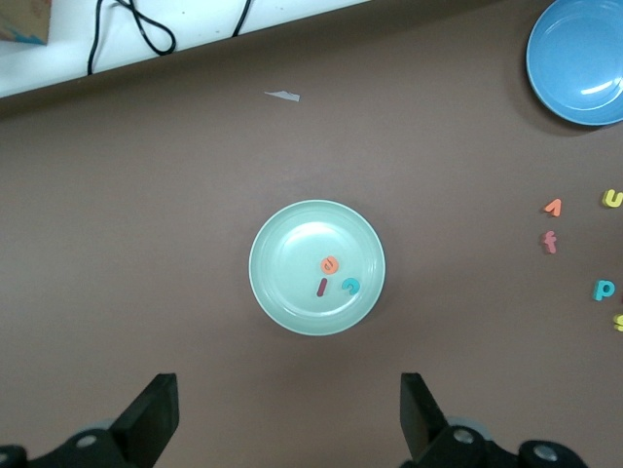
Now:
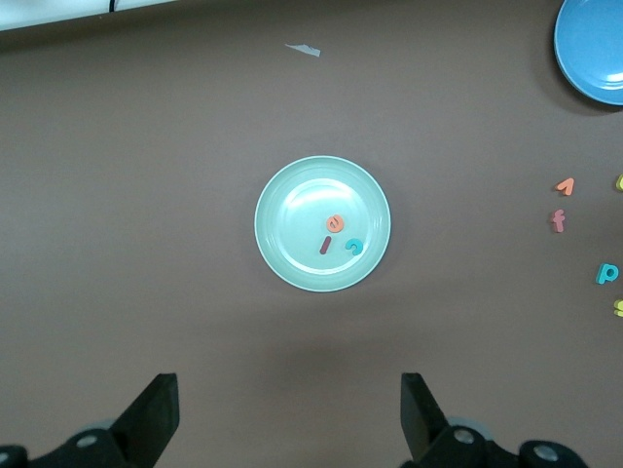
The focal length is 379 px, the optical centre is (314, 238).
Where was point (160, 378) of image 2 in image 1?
on the gripper
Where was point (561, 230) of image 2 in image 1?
[553, 251]
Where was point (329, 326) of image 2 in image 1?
[333, 367]
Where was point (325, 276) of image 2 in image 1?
[324, 318]
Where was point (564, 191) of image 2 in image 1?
[552, 212]
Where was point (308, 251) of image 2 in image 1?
[304, 294]
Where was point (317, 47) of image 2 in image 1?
[296, 92]
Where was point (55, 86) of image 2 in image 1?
[39, 152]
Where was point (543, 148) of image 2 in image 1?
[527, 172]
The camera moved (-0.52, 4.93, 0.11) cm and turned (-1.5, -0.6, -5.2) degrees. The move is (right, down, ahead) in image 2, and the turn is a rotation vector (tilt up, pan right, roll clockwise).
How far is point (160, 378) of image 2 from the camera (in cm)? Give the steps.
In image 1: it moves with the camera, so can't triangulate
Depth by eye ≈ 14.1 cm
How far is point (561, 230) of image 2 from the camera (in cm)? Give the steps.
In image 1: (553, 251)
Lens distortion: small
With the camera's turn undone = (553, 251) rotated by (1.5, 0.6, 5.2) degrees = (557, 263)
Disparity in y = 263 - 230 = 33 px
Pixels from centre = 263 - 238 = 25 px
Depth = (focal length · move down - pixels from centre · move ahead) / disparity = (379 · 4.93 - 25 · 0.11) / 33 = (1868.47 - 2.75) / 33 = 1865.72 / 33 = 56.5 cm
